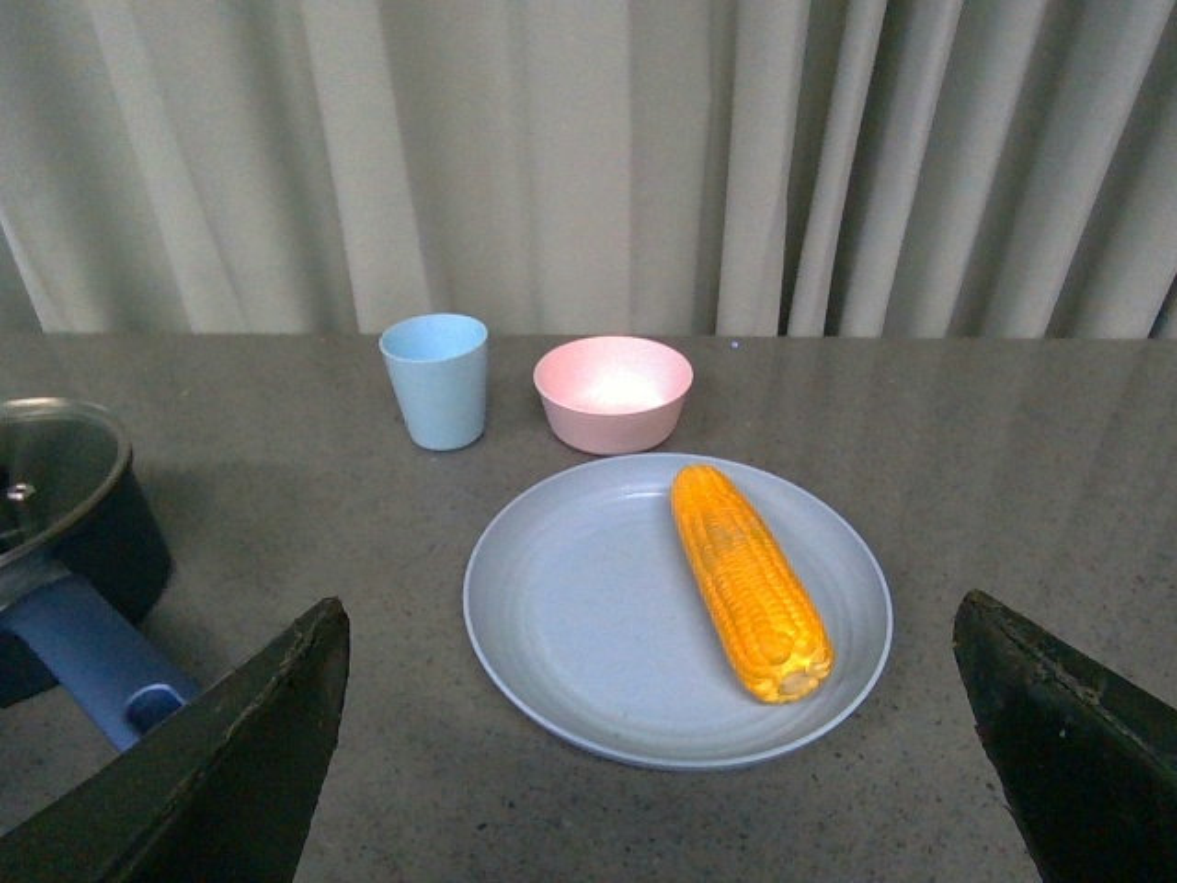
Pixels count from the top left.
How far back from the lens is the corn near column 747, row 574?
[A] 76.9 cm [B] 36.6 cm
B
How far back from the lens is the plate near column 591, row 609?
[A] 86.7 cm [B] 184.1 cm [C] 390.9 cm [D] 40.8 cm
D
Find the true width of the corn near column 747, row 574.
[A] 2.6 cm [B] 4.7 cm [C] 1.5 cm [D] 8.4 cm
B
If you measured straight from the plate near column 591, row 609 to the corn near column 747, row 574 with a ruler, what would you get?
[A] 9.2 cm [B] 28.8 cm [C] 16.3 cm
A
